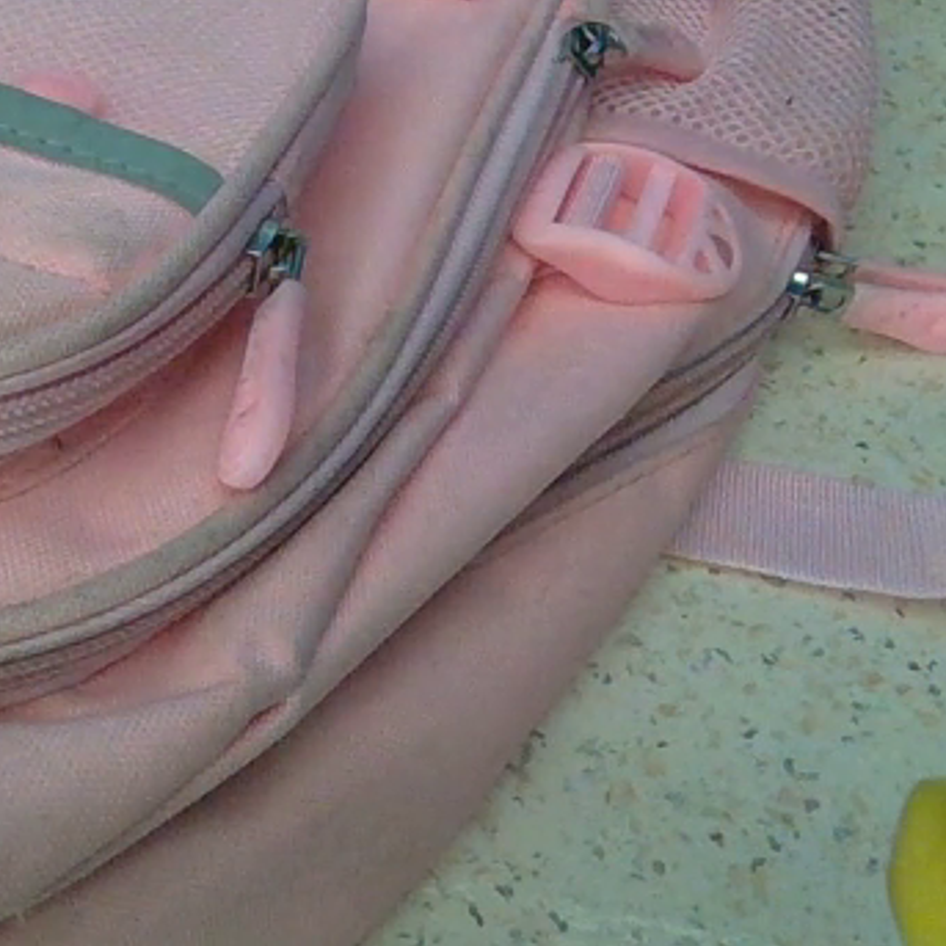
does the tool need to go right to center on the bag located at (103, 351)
No.
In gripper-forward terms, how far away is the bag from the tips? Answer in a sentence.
I'd say 5.9 centimetres.
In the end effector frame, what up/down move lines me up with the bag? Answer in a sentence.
The bag is 2.2 centimetres up.
